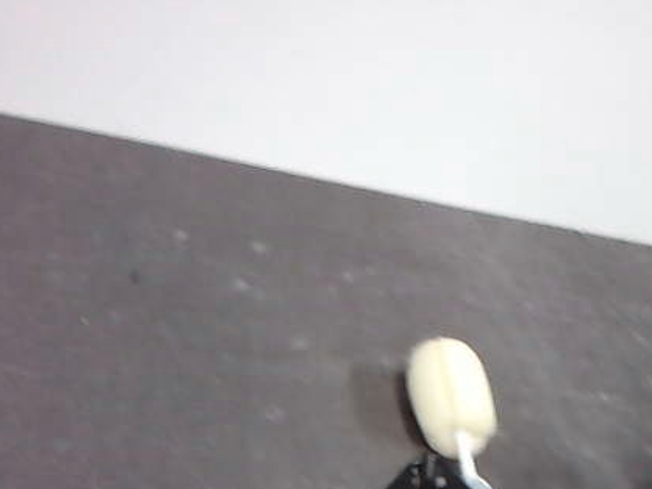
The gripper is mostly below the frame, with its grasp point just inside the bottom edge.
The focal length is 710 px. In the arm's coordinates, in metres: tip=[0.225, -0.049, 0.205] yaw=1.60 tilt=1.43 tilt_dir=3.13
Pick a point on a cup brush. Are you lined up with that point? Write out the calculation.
Cup brush: pixel (452, 399)
Going straight down, the gripper lands: below the image
Gap right in the image ~ 0.062 m
Gap up in the image ~ 0.263 m
Image right, in the arm's axes = (cos(yaw), sin(yaw)) = (cos(1.60), sin(1.60)) = (-0.029, 1.000)
Image up, in the arm's axes = (-sin(yaw), cos(yaw)) = (-1.000, -0.029)
Move = gap right * image right + gap up * image up = 0.062 * (-0.029, 1.000) + 0.263 * (-1.000, -0.029) = (-0.265, 0.054) m
New position = tip + move = (0.225, -0.049) + (-0.265, 0.054) = (-0.040, 0.005) m
Distance to move = sqrt((-0.265)**2 + 0.054**2) = 0.270 m
Lined up (within 0.02 m)? 0.270 >= 0.02, so no
